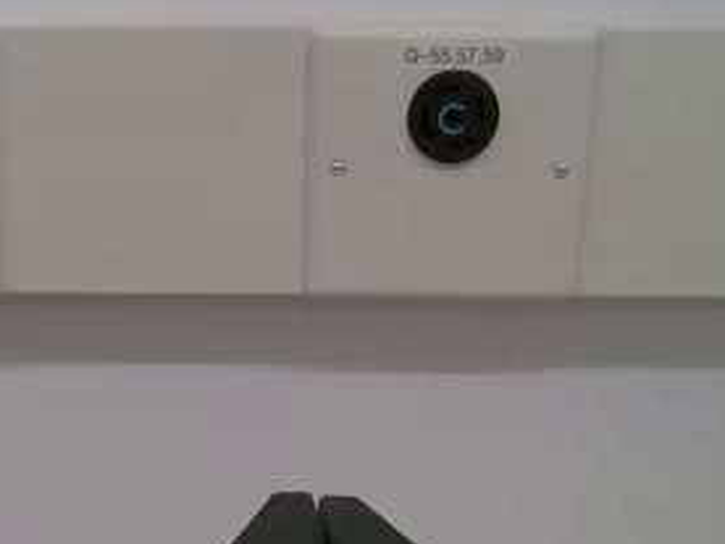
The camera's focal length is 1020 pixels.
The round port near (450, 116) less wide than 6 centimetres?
Yes.

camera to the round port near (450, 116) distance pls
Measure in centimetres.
45.8

